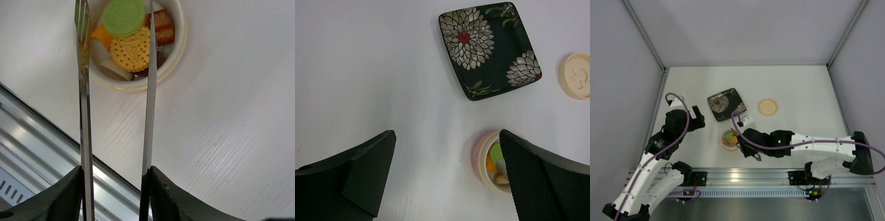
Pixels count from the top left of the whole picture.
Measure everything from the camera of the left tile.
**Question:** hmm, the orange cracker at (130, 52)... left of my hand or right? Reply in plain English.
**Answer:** Should be right.

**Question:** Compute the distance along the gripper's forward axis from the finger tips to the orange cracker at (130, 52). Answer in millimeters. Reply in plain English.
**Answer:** 137 millimetres.

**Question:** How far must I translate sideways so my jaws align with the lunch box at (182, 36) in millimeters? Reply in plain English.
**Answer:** Around 61 millimetres right.

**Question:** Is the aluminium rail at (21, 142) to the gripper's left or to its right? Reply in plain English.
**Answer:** Left!

